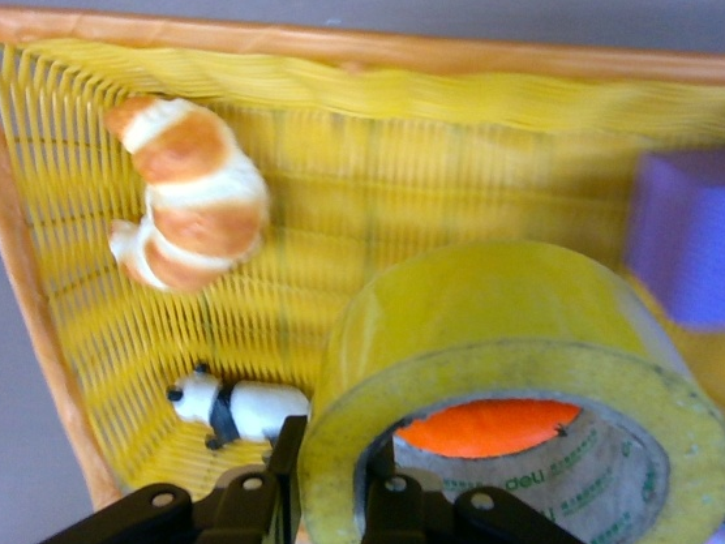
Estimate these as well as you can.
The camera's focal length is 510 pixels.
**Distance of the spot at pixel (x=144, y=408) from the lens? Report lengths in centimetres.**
32.2

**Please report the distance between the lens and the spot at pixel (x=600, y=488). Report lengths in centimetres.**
14.2

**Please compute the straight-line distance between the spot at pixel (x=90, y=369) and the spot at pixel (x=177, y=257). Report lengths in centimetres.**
10.0

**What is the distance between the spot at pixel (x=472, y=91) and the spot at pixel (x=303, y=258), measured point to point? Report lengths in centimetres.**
13.2

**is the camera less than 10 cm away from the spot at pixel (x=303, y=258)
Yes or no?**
no

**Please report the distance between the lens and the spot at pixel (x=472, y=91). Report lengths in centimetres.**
20.1

